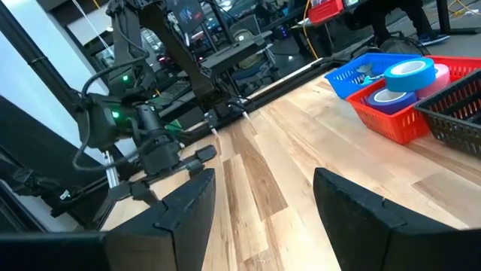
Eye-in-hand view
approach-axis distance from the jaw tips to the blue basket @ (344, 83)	38.6 cm.
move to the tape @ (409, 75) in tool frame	Right by 21.5 cm, then up by 1.7 cm, then forward by 24.2 cm.
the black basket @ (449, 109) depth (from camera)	29.9 cm.
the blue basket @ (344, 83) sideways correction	Right by 18.4 cm.
